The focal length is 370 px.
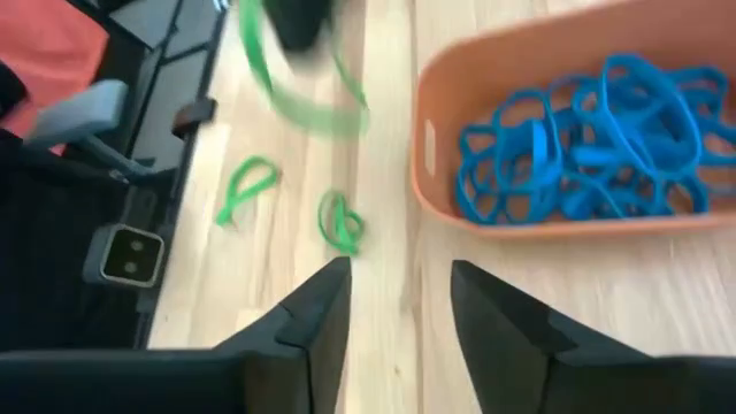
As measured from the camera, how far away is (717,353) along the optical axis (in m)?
0.157

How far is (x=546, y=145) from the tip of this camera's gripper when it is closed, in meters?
0.117

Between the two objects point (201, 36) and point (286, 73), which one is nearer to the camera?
point (286, 73)

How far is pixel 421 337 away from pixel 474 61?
156mm

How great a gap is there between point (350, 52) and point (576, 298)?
0.255 m

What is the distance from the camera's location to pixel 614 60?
18.7cm

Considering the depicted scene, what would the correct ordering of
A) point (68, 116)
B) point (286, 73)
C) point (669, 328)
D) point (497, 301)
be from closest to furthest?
point (497, 301) → point (669, 328) → point (286, 73) → point (68, 116)

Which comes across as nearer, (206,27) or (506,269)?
(506,269)

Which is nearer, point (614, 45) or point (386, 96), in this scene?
point (614, 45)

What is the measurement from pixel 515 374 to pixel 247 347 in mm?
50

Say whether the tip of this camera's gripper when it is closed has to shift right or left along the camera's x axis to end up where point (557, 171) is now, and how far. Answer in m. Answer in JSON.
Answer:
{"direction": "right", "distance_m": 0.079}

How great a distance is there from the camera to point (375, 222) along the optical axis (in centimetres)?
25.1

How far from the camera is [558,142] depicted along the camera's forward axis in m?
0.182

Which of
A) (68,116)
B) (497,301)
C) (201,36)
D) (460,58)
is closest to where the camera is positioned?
(497,301)

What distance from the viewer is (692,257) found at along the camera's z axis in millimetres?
172

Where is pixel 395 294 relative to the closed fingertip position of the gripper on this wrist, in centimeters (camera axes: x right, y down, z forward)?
(0.5, 3.4, 11.9)

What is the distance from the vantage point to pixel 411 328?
0.216m

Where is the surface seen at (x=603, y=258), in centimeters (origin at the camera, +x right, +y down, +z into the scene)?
(11.8, 2.5, 18.7)

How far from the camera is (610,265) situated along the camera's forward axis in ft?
0.607

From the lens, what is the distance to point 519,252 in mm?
206

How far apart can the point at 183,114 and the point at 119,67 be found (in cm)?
214.5

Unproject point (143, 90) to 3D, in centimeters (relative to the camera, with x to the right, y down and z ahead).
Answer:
(-130.7, -68.6, 214.6)

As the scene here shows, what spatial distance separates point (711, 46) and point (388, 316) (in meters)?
0.209

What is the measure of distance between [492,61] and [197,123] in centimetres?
29.6

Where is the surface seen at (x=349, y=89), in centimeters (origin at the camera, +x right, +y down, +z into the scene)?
(-1.6, -9.8, 30.6)

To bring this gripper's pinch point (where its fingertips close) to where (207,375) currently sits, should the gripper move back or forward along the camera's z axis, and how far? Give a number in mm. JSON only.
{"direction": "back", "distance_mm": 74}

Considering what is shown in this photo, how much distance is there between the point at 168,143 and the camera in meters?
1.831
